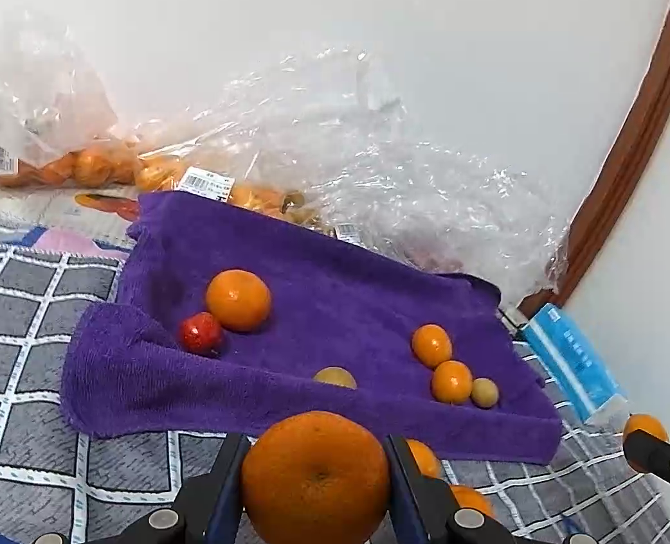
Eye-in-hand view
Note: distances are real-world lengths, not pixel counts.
> How far is the spot at pixel x=601, y=539 away from the spot at pixel x=234, y=195? No need to be exact. Don't use digits.
four hundred fifty-four millimetres
> Between the spot at pixel x=604, y=502 and the spot at pixel x=465, y=134, how far is it? No need to be exact. Don't use digits.
four hundred ninety-one millimetres
> Tell me the distance between the camera and the spot at pixel x=447, y=69. No need to be exact. Don't use digits.
four hundred seventy-seven millimetres
> At what distance from the camera does the spot at pixel x=604, y=502 appear? No need to be exact. Don't use digits.
two hundred forty-one millimetres
> The spot at pixel x=234, y=195 or the spot at pixel x=601, y=539, which one's closer?
the spot at pixel x=601, y=539
> Say the depth of the spot at pixel x=182, y=285. No need to be exact. Don't use digits.
two hundred forty-nine millimetres
